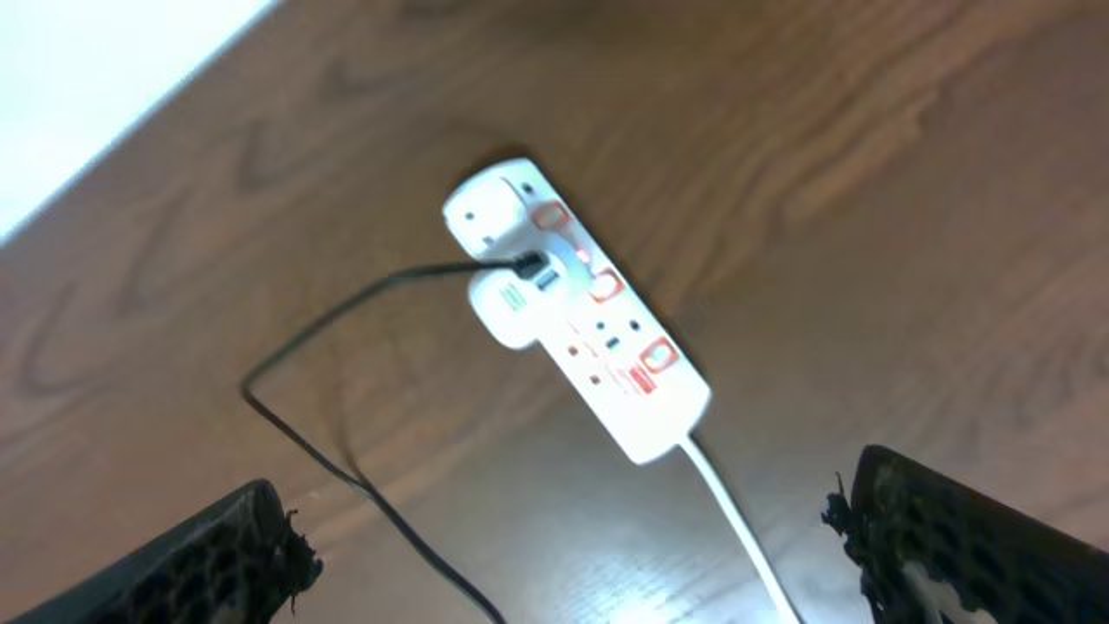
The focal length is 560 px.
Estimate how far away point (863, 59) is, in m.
0.35
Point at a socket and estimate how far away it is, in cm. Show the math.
Pixel: (579, 312)
Endpoints: (463, 185), (671, 447)
Size in the image = sqrt((671 - 463)^2 + (447 - 185)^2) = 335 px
Physical size: about 20.8 cm
Depth = focal length * physical size / size in the image = 560 * 20.8 / 335 = 34.8 cm
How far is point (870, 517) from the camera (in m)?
0.09
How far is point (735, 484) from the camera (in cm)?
35.9
